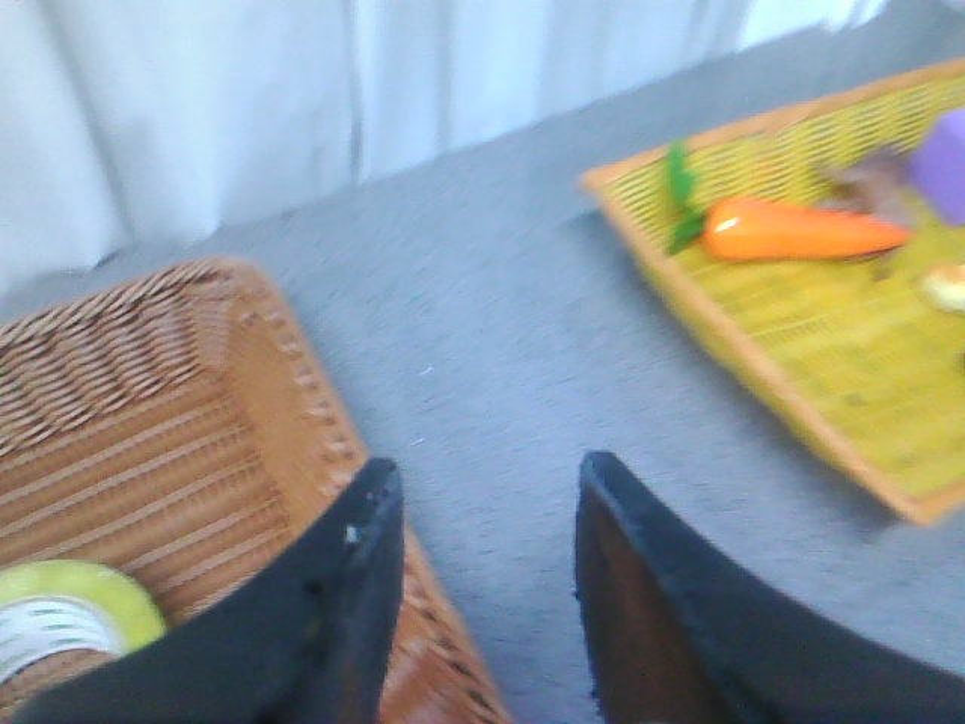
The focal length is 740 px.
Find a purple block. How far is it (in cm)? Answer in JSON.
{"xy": [940, 157], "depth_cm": 55.7}
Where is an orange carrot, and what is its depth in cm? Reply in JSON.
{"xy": [742, 227], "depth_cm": 48.8}
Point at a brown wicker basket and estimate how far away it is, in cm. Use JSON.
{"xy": [178, 436], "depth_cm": 40.2}
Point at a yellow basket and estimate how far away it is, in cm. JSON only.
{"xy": [846, 353], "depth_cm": 47.1}
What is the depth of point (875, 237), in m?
0.500
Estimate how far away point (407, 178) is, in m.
0.583
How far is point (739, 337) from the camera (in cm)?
39.7
